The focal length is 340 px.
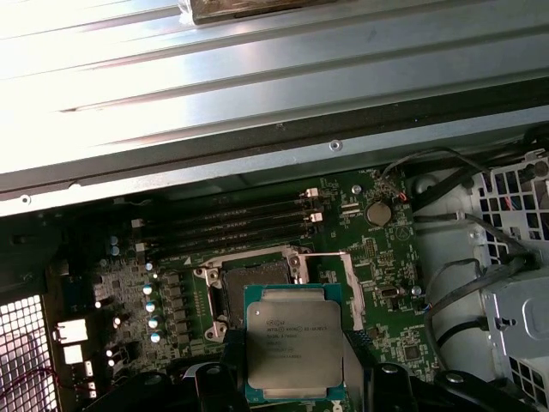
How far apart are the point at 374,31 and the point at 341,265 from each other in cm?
20.8

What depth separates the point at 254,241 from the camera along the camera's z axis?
0.960 ft

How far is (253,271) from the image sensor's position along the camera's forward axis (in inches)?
11.45

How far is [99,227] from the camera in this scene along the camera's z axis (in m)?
0.296

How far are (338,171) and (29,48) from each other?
304mm

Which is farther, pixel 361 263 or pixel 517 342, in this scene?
pixel 361 263

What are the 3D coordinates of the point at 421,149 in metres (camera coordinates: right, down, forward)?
(0.111, -0.045, 0.254)

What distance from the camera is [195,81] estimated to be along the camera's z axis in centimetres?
30.3

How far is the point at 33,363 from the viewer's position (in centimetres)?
24.7

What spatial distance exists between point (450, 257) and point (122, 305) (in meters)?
0.295

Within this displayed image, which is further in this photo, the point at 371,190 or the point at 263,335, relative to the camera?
the point at 371,190

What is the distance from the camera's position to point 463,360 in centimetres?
29.6

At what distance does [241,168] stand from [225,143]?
0.013 metres

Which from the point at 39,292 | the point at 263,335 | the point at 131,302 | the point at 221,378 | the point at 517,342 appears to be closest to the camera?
the point at 221,378

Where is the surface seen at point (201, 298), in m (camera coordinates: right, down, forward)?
(-0.064, 0.076, 0.294)

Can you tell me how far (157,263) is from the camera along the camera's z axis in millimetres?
294

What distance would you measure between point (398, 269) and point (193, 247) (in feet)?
0.584

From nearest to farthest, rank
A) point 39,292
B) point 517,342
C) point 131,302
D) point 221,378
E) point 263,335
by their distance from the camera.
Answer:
point 221,378
point 263,335
point 517,342
point 39,292
point 131,302

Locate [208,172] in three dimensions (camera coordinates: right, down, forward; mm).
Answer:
(-28, -16, 148)

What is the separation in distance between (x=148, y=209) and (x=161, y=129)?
7.3cm

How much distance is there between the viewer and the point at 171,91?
304mm

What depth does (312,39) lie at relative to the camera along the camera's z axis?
30.0 centimetres

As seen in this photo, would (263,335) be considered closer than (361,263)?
Yes
